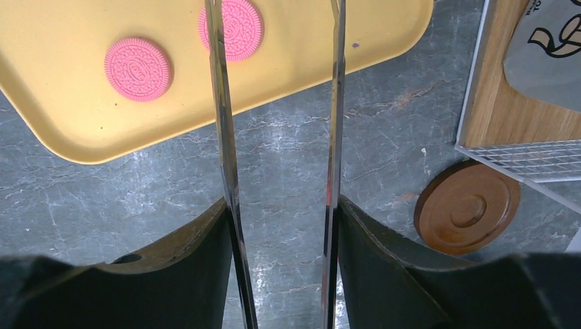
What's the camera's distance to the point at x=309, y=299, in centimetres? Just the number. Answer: 33.8
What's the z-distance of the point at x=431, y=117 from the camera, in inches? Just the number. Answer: 10.6
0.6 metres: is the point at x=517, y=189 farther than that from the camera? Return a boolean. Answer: false
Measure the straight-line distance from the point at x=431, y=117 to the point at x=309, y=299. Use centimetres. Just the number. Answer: 23.3
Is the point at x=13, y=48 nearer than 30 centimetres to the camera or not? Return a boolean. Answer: true
